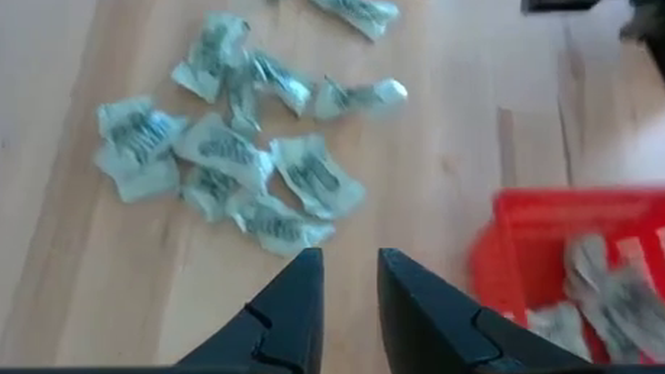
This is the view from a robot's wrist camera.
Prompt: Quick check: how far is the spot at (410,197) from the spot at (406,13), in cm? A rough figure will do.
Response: The spot at (410,197) and the spot at (406,13) are 13 centimeters apart.

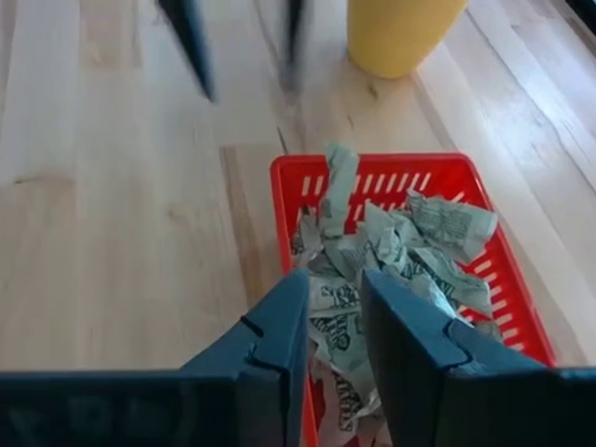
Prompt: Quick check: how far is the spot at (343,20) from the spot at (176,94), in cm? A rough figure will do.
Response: The spot at (343,20) and the spot at (176,94) are 17 centimeters apart.

